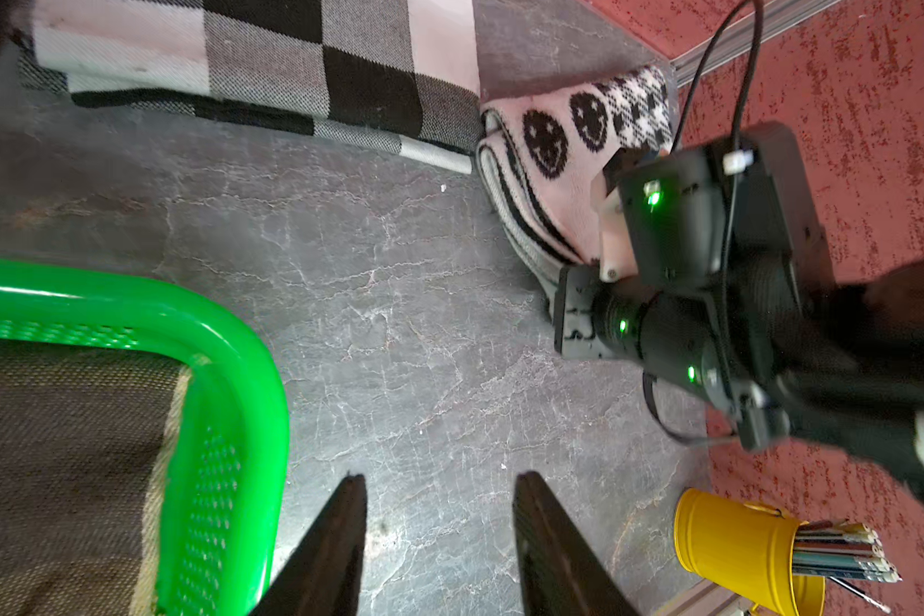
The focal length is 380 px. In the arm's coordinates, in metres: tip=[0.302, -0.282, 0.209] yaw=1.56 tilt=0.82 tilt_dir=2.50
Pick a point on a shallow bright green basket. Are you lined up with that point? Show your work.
Shallow bright green basket: pixel (55, 300)
Spot straight below the gripper: (287, 398)
Gap right in the picture ≈ -0.101 m
Gap up in the picture ≈ 0.049 m
Picture right, in the arm's axes = (cos(yaw), sin(yaw)) = (cos(1.56), sin(1.56)) = (0.011, 1.000)
Picture up, in the arm's axes = (-sin(yaw), cos(yaw)) = (-1.000, 0.011)
Move = gap right · picture right + gap up · picture up = -0.101 · (0.011, 1.000) + 0.049 · (-1.000, 0.011) = (-0.050, -0.100) m
Target = tip + move = (0.302, -0.282) + (-0.050, -0.100) = (0.252, -0.382) m
Length of the move = √((-0.050)² + (-0.100)²) = 0.112 m
Lined up (within 0.02 m)? 0.112 ≥ 0.02, so no
